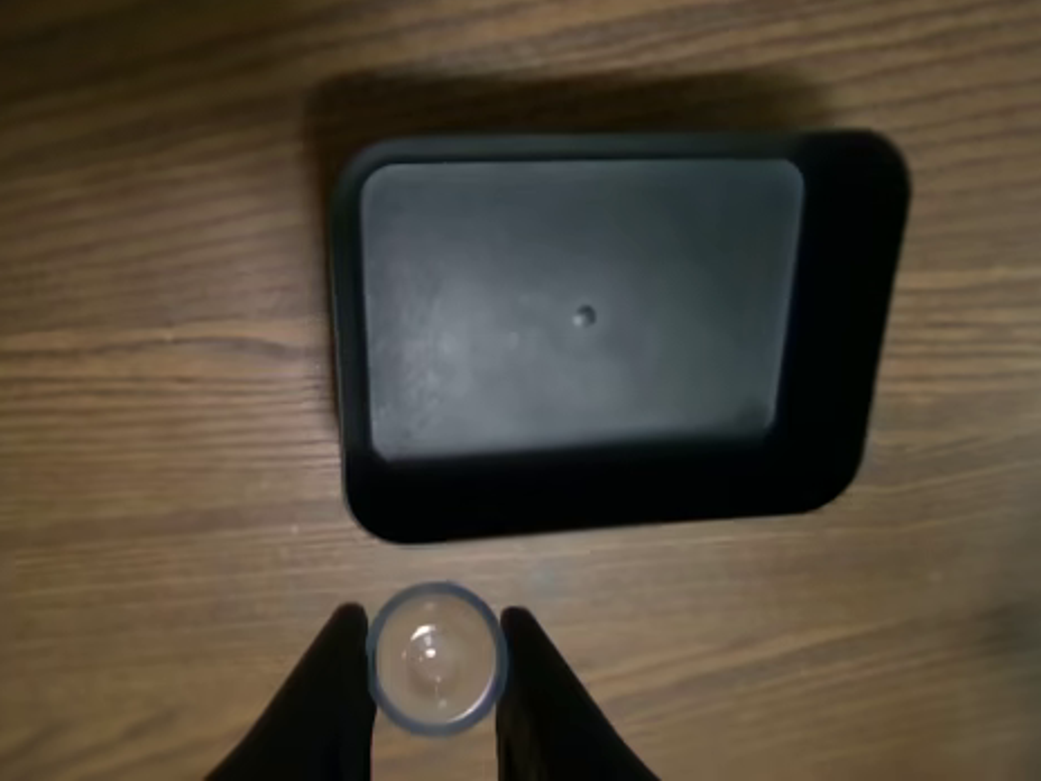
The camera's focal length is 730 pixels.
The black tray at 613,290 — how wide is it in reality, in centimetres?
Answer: 18.5 cm
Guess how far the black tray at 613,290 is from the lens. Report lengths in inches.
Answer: 10.6 in
